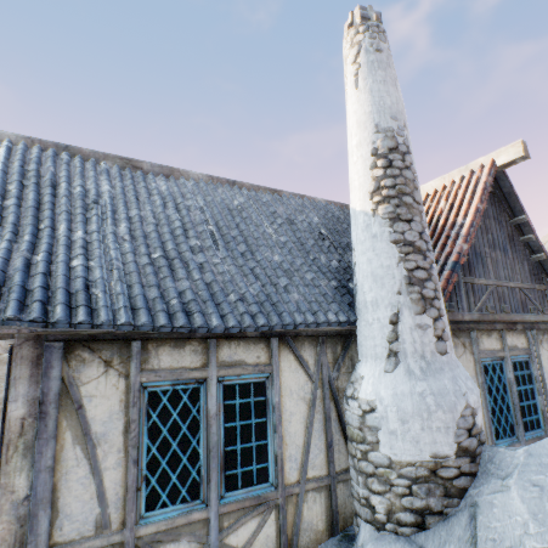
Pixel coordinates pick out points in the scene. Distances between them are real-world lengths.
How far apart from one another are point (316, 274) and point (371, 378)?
189 centimetres

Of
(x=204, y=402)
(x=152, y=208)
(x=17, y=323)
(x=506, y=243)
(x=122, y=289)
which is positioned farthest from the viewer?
(x=506, y=243)

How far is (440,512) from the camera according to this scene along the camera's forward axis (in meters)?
4.12

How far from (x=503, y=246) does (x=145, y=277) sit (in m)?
6.31

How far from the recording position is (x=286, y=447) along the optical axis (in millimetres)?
4897

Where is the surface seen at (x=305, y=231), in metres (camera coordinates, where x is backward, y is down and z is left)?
(-7.15, -0.80, -0.59)

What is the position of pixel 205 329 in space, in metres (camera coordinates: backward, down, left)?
(-4.16, 0.59, 0.72)

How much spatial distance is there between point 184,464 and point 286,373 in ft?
5.26

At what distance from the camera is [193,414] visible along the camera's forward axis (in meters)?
4.40

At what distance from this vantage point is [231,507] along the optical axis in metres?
4.38

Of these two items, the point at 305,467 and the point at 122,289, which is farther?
the point at 305,467

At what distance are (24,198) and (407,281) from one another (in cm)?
491

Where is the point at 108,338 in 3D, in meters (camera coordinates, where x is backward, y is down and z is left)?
(-4.05, 0.66, 1.70)

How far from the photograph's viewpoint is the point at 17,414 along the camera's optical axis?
3.61 m

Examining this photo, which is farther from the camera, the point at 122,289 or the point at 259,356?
the point at 259,356

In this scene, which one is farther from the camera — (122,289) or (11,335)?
(11,335)

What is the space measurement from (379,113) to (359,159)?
0.73 m

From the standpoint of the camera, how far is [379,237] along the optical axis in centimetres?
514

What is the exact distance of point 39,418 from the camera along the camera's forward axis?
11.9ft

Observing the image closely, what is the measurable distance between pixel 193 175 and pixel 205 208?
1.19m

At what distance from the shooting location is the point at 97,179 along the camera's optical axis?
594cm

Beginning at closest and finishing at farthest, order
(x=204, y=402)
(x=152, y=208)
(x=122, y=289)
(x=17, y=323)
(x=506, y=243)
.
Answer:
(x=17, y=323)
(x=122, y=289)
(x=204, y=402)
(x=152, y=208)
(x=506, y=243)

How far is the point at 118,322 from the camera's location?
146 inches
